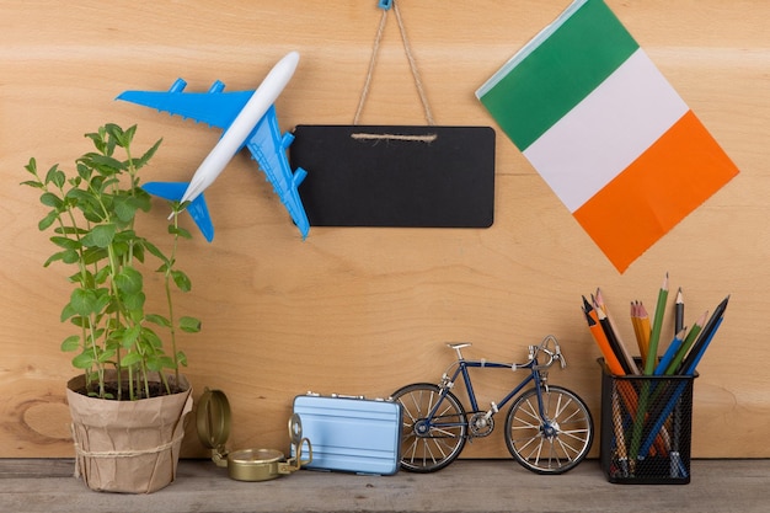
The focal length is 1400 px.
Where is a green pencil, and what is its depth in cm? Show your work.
Location: (656, 329)
Endpoints: (648, 374), (667, 273)
Span in the image = sqrt((667 - 648)^2 + (374 - 273)^2) = 103 px
Physical span ≈ 8.9 cm
Distance from the camera = focal length * physical span / span in the image = 1400 * 8.9 / 103 = 121.0 cm
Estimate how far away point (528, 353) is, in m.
1.264
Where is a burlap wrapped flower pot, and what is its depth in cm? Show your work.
Location: (127, 439)
Endpoints: (74, 441), (182, 437)
Span in the image = sqrt((182 - 74)^2 + (441 - 437)^2) = 108 px
Physical span ≈ 9.0 cm
Distance from the camera = focal length * physical span / span in the image = 1400 * 9.0 / 108 = 116.7 cm
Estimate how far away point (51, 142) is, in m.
1.242
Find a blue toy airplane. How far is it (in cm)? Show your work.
Location: (236, 135)
Endpoints: (126, 91), (308, 222)
Span in the image = sqrt((308 - 126)^2 + (222 - 91)^2) = 224 px
Physical span ≈ 19.4 cm
Distance from the camera = focal length * physical span / span in the image = 1400 * 19.4 / 224 = 121.2 cm
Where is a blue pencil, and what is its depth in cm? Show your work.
Location: (677, 393)
Endpoints: (640, 454), (721, 318)
Span in the image = sqrt((721 - 640)^2 + (454 - 318)^2) = 158 px
Physical span ≈ 13.7 cm
Distance from the camera = focal length * physical span / span in the image = 1400 * 13.7 / 158 = 121.4 cm
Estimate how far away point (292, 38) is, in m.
1.242
